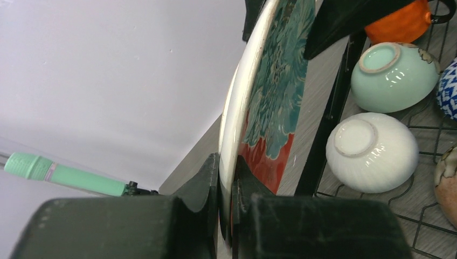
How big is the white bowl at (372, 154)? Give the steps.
True size ~ 10.8 cm
Edges: (372, 113), (372, 192)
Size in the image = 192 - 113 = 79 px
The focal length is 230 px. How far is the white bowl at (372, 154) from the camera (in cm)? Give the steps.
Depth = focal length * true size / size in the image = 230 * 10.8 / 79 = 31.4 cm
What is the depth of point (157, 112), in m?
0.693
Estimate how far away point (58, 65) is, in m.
0.554
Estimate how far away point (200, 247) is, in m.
0.061
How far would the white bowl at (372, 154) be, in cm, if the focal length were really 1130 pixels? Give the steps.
Depth = focal length * true size / size in the image = 1130 * 10.8 / 79 = 154.5 cm
